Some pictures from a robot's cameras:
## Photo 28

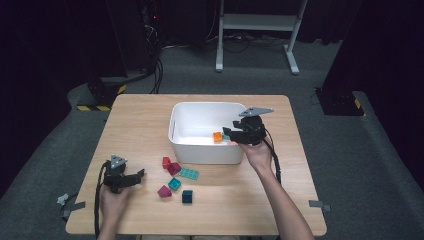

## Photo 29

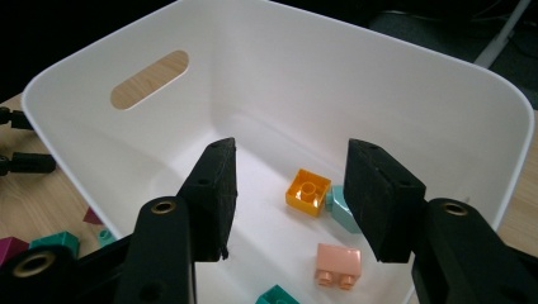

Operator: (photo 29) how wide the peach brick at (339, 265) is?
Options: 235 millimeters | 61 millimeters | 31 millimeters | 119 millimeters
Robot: 31 millimeters
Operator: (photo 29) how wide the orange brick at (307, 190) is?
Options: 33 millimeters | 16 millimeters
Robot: 33 millimeters
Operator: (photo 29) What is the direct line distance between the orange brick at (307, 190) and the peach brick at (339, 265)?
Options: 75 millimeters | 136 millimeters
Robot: 75 millimeters
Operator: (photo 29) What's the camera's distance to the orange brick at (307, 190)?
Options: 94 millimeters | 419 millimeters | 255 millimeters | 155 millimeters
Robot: 255 millimeters
